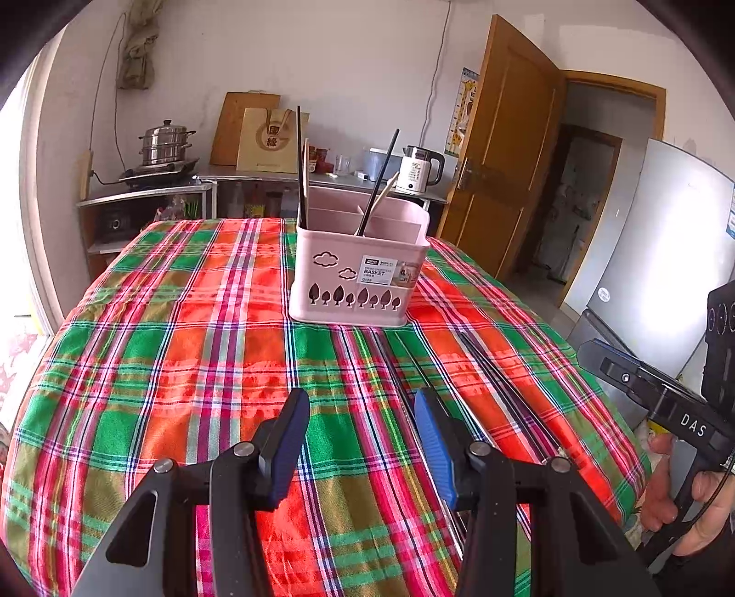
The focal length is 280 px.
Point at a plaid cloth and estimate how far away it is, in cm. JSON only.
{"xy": [182, 349], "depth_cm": 24.0}
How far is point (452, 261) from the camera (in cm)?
59.5
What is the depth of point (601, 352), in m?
0.13
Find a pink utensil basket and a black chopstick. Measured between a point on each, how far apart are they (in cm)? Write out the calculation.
Pink utensil basket: at (353, 280), depth ≈ 30.8 cm
Black chopstick: at (366, 216), depth ≈ 30.0 cm
Offset in the image plane ≈ 7.4 cm
Depth offset = 30.8 - 30.0 = 0.8 cm
Total distance = √(offset in the image plane² + depth offset²) = √(7.4² + 0.8²) = 7.4 cm
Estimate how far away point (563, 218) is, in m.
2.82
